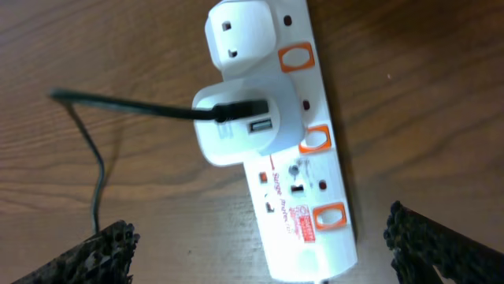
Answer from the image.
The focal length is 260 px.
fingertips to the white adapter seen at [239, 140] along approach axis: 64 millimeters.
